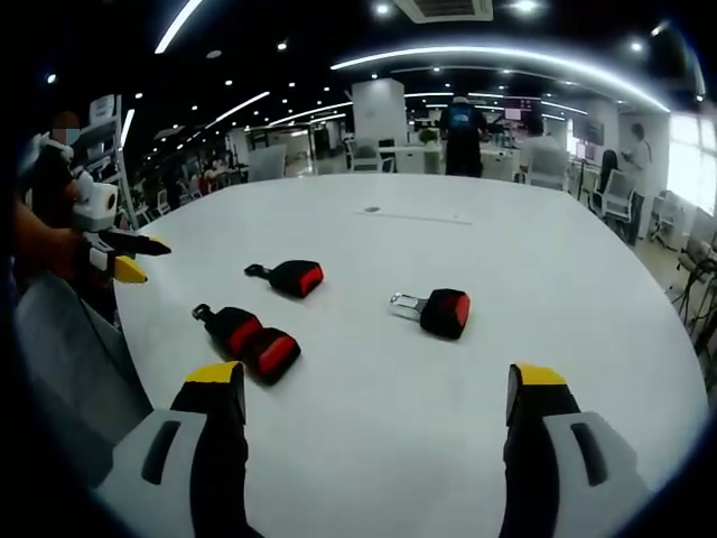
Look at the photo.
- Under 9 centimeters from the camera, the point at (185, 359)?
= No.
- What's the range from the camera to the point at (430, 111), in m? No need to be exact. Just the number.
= 4.54
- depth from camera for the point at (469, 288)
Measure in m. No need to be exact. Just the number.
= 0.30
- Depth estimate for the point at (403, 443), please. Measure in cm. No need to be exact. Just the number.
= 14
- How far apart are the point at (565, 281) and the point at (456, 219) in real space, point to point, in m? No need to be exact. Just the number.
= 0.31
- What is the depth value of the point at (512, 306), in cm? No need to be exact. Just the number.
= 25
